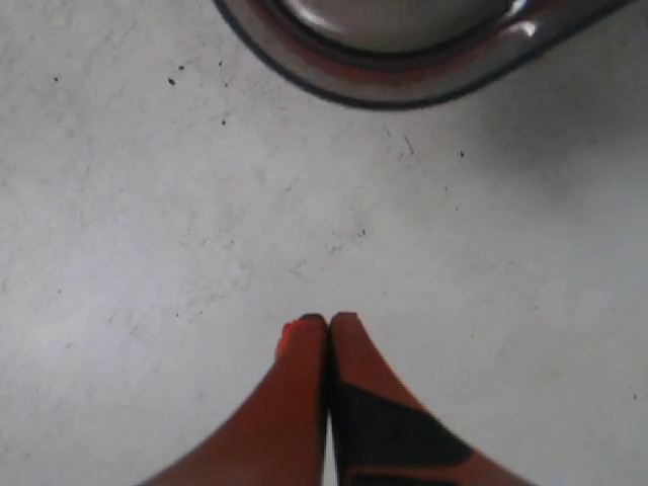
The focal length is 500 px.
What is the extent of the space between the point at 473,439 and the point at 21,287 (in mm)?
194

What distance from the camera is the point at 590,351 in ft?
0.651

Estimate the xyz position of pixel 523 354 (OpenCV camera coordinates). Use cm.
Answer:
(8.0, 5.4, 20.0)

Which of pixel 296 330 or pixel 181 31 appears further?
pixel 181 31

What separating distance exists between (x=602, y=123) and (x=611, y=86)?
0.012 meters

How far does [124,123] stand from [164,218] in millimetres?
37

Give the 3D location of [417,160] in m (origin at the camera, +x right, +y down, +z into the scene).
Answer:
(0.035, -0.022, 0.182)

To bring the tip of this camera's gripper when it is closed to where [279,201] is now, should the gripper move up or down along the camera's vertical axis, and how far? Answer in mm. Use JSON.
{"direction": "up", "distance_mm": 39}

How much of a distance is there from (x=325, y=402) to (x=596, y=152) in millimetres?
141

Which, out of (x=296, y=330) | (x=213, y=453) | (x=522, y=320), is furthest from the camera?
(x=522, y=320)

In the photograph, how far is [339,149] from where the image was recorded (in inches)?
7.15

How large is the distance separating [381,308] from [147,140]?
4.30 inches

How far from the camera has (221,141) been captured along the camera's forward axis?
0.183m

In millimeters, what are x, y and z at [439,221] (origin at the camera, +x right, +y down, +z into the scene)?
(44, 0, 187)

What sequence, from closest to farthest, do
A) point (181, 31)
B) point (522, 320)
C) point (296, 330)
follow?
point (296, 330), point (181, 31), point (522, 320)

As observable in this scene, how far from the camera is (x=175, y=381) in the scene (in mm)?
209

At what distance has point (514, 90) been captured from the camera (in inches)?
6.86

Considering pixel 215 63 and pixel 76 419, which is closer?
pixel 215 63

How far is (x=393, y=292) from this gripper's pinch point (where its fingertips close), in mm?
80

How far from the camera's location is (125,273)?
0.646 feet

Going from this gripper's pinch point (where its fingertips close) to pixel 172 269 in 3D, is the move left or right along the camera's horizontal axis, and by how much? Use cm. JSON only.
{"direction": "left", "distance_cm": 6.0}

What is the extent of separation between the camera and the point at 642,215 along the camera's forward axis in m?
0.183

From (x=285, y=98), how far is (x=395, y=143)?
43 mm

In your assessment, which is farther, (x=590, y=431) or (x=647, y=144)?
(x=590, y=431)

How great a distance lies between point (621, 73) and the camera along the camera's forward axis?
0.171m

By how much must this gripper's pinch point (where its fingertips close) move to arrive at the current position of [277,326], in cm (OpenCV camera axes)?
(-2.0, 1.1, 8.1)

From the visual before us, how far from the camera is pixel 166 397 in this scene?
21.1cm
